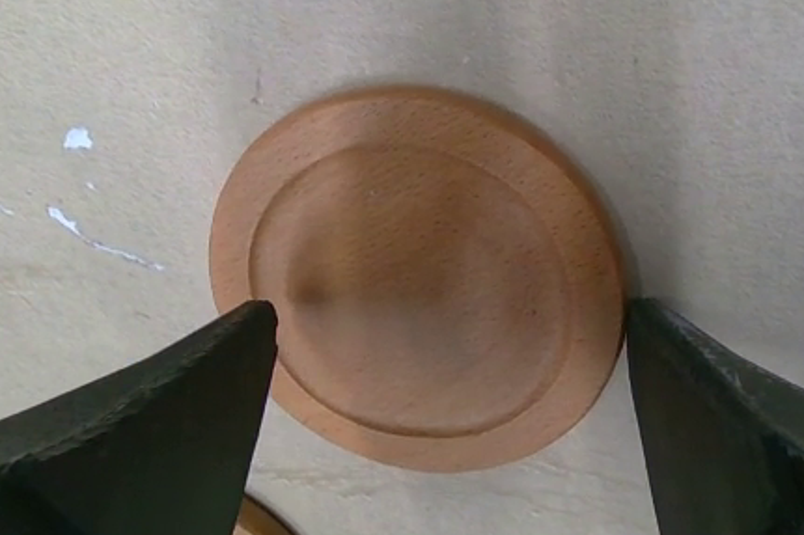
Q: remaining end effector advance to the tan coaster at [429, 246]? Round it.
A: about 1cm
